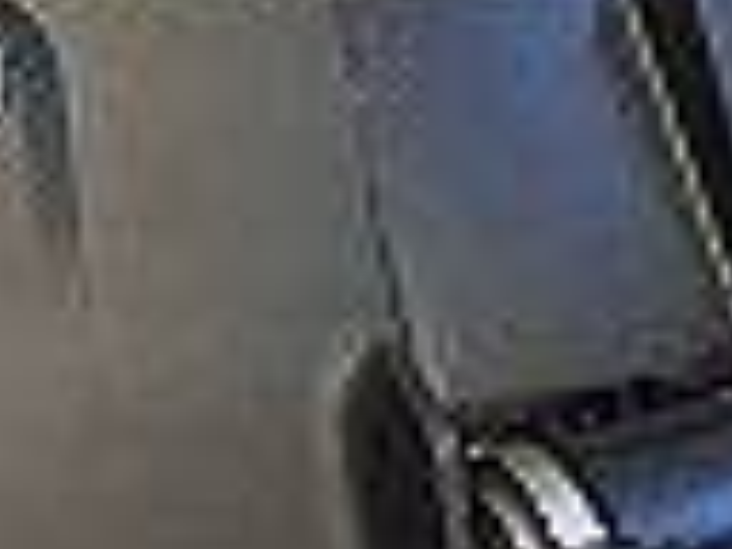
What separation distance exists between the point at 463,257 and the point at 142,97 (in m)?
0.165

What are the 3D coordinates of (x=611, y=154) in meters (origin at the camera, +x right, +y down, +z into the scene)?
(0.127, -0.062, 0.531)

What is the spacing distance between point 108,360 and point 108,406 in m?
0.018

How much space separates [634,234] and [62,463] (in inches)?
11.45

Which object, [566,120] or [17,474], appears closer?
[17,474]

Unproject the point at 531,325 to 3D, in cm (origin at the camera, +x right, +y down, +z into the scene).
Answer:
(7.8, 2.4, 49.0)

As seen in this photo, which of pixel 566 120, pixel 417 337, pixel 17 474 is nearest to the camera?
pixel 17 474

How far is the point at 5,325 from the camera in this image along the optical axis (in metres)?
0.415

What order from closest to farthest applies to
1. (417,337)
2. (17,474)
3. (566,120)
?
(17,474), (417,337), (566,120)

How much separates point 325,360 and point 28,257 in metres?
0.127

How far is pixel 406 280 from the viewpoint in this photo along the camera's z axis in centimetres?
48.2

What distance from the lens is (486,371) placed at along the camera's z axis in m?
0.476

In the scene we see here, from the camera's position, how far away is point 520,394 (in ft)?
1.565

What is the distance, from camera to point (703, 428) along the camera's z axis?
1.324 ft

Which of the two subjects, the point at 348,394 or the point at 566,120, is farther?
the point at 566,120

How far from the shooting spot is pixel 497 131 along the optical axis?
52.0cm

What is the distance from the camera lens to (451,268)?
48.9 centimetres

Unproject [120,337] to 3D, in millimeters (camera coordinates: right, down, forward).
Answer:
(-99, 25, 422)

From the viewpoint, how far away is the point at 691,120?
531mm

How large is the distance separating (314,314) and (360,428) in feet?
0.167

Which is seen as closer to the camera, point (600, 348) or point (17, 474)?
point (17, 474)

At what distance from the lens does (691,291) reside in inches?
20.38

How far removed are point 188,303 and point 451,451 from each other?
0.123 m
